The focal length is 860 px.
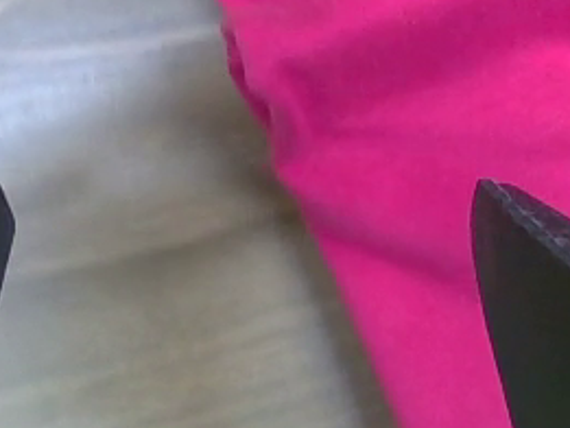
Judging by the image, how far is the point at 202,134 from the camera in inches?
9.04

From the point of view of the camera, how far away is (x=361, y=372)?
0.798 feet

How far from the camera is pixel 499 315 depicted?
0.14m

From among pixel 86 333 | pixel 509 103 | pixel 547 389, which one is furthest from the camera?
pixel 86 333

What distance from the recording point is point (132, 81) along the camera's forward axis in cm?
22.5

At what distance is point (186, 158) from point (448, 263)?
7.4 centimetres

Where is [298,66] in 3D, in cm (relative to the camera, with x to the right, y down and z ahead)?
(0.3, -3.4, 19.5)

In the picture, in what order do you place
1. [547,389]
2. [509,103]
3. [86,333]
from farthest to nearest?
[86,333] → [509,103] → [547,389]

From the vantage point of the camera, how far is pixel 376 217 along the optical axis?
0.21 meters

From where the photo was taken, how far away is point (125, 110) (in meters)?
0.23

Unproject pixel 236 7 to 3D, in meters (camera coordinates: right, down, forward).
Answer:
(-0.012, -0.054, 0.217)

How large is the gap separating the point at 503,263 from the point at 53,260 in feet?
0.43

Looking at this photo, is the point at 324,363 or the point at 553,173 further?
the point at 324,363

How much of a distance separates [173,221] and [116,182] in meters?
0.02

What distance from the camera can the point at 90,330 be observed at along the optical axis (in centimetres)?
23.2

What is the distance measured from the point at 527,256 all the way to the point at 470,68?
93mm

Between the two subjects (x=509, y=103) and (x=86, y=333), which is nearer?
(x=509, y=103)

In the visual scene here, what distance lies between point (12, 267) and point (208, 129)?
6.3cm

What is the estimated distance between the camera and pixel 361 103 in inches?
8.17

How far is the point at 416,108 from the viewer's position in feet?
0.69

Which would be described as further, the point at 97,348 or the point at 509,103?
the point at 97,348

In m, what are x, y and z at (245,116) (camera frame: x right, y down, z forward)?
(-0.011, -0.027, 0.231)

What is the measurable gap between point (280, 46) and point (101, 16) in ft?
0.19
